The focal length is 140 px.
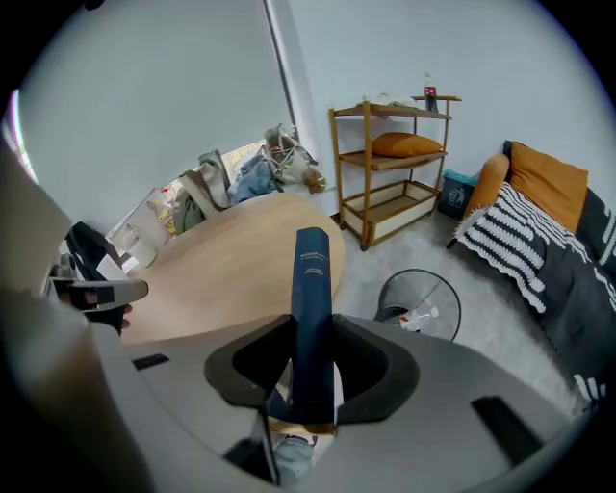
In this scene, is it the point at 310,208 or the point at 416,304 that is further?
the point at 416,304

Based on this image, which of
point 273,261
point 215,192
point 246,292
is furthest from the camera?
point 215,192

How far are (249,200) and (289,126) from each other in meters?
0.542

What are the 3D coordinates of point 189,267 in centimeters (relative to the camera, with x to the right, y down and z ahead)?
(-30.1, 5.4, 29.2)

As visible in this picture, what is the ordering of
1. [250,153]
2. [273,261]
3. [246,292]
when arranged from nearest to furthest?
[246,292], [273,261], [250,153]

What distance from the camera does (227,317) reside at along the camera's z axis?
190 mm

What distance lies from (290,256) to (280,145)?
0.659 m

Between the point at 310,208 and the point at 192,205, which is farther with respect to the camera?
the point at 192,205

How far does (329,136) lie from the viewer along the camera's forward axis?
1.972 feet

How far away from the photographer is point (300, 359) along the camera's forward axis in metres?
0.084

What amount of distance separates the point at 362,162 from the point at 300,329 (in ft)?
2.097

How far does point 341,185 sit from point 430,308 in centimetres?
69.0

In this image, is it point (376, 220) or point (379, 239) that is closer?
point (376, 220)

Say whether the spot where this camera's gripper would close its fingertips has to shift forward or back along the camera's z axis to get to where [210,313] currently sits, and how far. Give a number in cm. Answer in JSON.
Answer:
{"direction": "forward", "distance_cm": 9.1}

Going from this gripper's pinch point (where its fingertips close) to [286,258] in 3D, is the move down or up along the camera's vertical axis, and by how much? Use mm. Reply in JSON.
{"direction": "up", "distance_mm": 30}

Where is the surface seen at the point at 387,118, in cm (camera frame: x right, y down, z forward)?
(45.3, -75.9, 65.0)

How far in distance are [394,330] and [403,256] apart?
78.7 centimetres

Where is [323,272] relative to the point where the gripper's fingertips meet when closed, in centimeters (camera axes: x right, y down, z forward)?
(1.7, -3.1, 0.9)

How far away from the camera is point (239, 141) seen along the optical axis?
0.608 metres

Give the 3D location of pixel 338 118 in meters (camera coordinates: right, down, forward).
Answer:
(0.130, -0.624, 0.579)

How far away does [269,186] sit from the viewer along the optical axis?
0.638m

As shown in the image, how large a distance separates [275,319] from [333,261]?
0.152 metres

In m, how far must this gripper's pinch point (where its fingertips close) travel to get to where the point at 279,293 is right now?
0.109

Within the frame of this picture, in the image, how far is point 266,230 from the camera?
1.070 feet

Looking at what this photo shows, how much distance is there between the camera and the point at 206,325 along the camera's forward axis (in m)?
0.182

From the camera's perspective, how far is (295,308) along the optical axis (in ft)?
0.336

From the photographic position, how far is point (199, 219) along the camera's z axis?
55.0 centimetres
